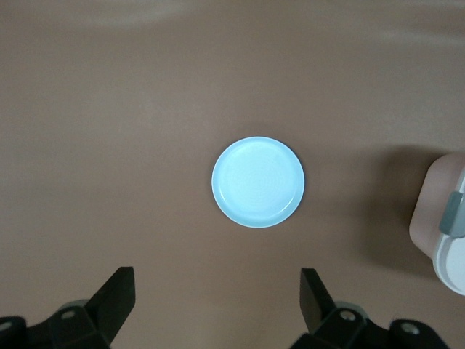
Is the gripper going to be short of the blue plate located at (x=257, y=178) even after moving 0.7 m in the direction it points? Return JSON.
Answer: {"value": false}
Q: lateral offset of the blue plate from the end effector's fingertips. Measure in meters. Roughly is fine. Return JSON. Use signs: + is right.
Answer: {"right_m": 0.06}
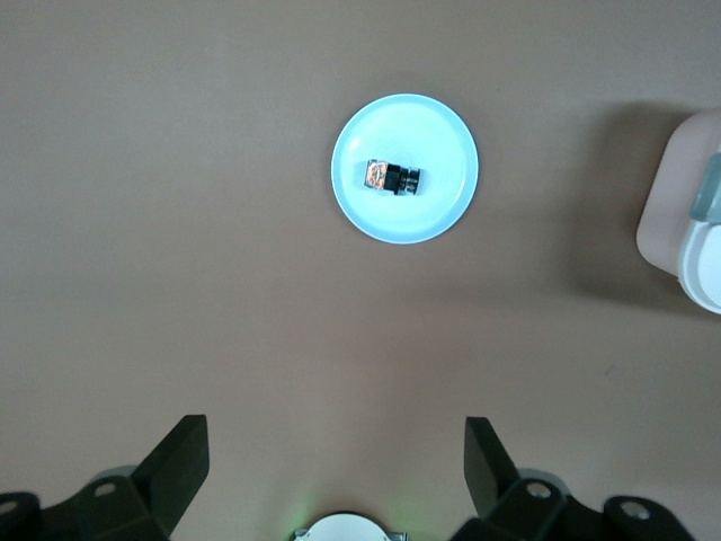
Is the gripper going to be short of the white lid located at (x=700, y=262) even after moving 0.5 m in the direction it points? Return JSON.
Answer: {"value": false}
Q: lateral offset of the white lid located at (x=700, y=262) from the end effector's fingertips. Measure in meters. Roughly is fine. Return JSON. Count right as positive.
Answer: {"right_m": 0.34}
